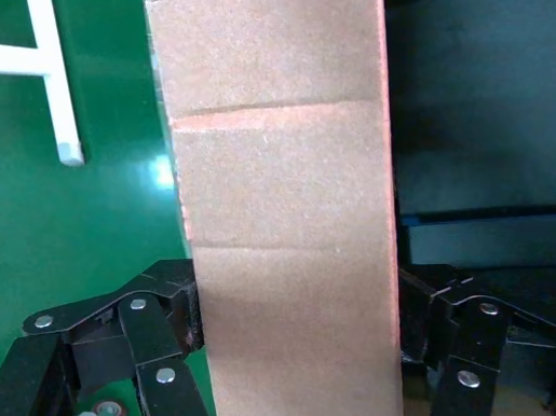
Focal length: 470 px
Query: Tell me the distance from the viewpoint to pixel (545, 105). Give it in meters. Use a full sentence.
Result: Looking through the camera, pixel (545, 105) is about 0.376 m away.
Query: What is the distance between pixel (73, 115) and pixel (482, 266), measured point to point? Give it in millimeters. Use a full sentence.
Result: A straight line from pixel (73, 115) to pixel (482, 266) would be 1210 mm long.
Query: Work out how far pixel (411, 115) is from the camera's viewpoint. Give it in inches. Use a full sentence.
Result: Pixel (411, 115) sits 15.8 in from the camera.
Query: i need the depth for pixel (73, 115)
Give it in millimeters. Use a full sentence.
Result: Pixel (73, 115) has a depth from the camera of 1299 mm.
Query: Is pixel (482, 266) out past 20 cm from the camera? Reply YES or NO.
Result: YES.
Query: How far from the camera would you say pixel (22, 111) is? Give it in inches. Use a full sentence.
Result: The estimated depth of pixel (22, 111) from the camera is 52.6 in.
